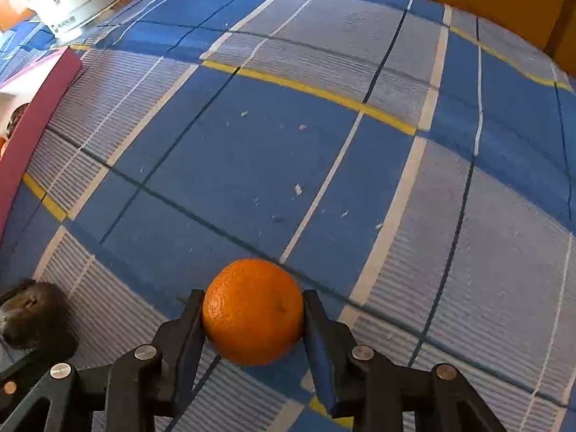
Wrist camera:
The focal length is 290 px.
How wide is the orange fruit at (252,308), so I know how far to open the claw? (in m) about 0.037m
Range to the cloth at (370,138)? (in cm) about 15.5cm
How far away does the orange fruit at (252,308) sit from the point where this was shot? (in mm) about 96mm
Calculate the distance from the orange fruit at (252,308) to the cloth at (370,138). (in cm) about 11.9cm
